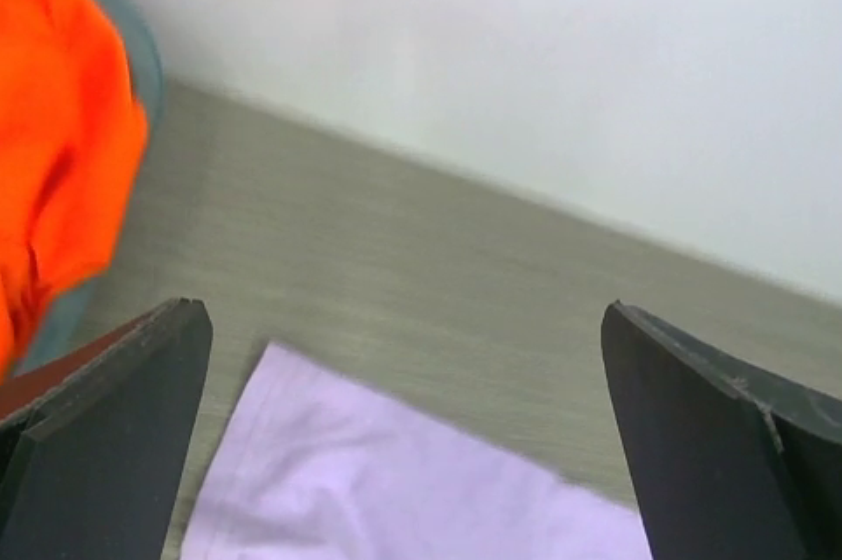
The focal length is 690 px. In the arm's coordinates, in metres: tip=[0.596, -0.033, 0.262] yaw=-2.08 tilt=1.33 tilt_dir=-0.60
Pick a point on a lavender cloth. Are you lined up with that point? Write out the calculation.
Lavender cloth: pixel (355, 524)
Going straight down, the gripper lands at: (250, 452)
Gap right in the image: about 0.057 m
Gap up in the image: about -0.034 m
Image right, in the arm's axes = (cos(yaw), sin(yaw)) = (cos(-2.08), sin(-2.08)) = (-0.487, -0.873)
Image up, in the arm's axes = (-sin(yaw), cos(yaw)) = (0.873, -0.487)
Move = gap right * image right + gap up * image up = 0.057 * (-0.487, -0.873) + (-0.034) * (0.873, -0.487) = (-0.057, -0.033) m
New position = tip + move = (0.596, -0.033) + (-0.057, -0.033) = (0.539, -0.066) m
Length of the move = sqrt((-0.057)^2 + (-0.033)^2) = 0.066 m
Lined up (within 0.02 m)? 0.066 >= 0.02, so no
